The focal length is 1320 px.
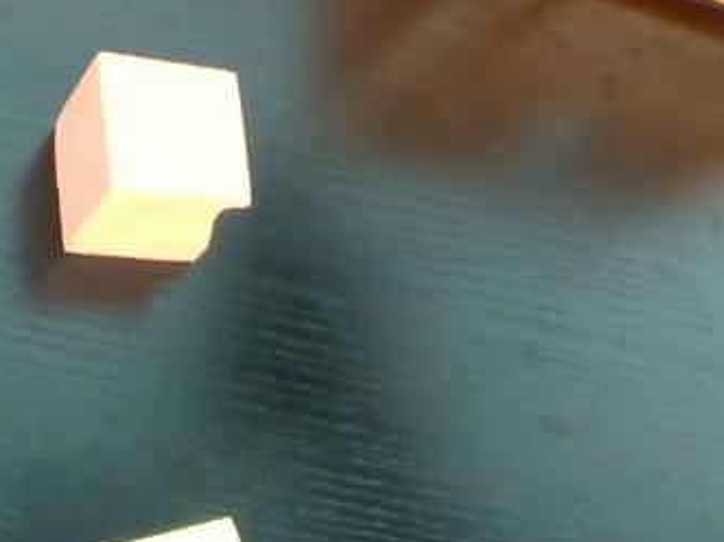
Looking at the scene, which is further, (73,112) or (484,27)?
(484,27)

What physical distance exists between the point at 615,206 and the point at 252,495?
7.02 inches

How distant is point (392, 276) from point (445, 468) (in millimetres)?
59

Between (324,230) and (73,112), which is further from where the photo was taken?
(324,230)

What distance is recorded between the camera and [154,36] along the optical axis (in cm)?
38.4

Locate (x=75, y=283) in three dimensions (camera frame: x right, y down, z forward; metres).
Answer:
(-0.074, 0.003, 0.336)

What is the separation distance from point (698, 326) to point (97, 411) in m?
0.215

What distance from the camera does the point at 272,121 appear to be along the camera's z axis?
1.289 feet

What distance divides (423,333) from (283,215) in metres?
0.053

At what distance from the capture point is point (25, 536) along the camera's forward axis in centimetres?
30.1

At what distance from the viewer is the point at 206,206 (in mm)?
326

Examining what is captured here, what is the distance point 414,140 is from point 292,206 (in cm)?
5.5

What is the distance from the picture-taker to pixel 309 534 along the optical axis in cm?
34.1

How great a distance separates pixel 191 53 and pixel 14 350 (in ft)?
0.371

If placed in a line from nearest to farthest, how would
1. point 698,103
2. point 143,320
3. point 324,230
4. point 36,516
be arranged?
point 36,516, point 143,320, point 324,230, point 698,103

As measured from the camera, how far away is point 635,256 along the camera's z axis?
44.6cm

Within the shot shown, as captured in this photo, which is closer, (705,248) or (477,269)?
(477,269)

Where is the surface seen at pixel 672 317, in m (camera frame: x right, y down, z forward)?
(0.100, 0.016, 0.443)

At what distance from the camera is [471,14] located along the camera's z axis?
45.5 cm

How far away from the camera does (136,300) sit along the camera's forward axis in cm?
34.3

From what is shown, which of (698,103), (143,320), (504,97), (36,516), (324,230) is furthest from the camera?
(698,103)

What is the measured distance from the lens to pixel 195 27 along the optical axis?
0.393m

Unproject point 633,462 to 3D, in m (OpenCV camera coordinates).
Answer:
(0.082, 0.058, 0.408)
